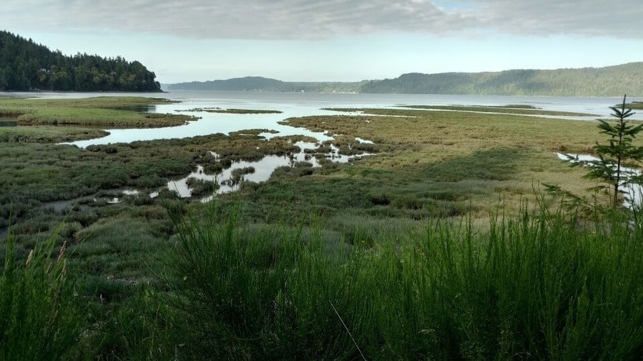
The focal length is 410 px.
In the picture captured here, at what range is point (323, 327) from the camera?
11.0ft

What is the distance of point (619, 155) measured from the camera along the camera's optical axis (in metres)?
7.84

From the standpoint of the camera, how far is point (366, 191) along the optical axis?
20.7 m

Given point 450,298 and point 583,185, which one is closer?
point 450,298

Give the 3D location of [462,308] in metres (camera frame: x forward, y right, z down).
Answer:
(2.76, 0.95, 0.86)

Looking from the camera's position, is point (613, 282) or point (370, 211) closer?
point (613, 282)

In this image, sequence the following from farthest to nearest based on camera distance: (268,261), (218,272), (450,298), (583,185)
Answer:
1. (583,185)
2. (268,261)
3. (218,272)
4. (450,298)

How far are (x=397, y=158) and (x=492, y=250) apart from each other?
94.5 feet

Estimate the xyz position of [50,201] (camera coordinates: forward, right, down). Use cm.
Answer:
(1753, -1161, 91)

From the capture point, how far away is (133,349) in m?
3.77

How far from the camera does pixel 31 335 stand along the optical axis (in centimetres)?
225

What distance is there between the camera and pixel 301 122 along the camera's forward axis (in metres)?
64.1

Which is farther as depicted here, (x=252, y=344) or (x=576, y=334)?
(x=252, y=344)

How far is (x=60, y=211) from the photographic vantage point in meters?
15.8

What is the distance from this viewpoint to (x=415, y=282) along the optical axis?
3.35 metres

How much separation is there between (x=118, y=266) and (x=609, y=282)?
31.2ft

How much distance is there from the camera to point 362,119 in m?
71.1

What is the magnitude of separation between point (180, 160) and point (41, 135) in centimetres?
1999

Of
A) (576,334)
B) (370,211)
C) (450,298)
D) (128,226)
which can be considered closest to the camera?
(576,334)

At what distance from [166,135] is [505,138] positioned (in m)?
37.8

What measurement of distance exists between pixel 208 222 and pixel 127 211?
13.8 metres

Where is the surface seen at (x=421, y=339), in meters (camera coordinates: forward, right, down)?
(2.81, 0.68, 1.10)

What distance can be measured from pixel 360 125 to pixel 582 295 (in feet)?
192
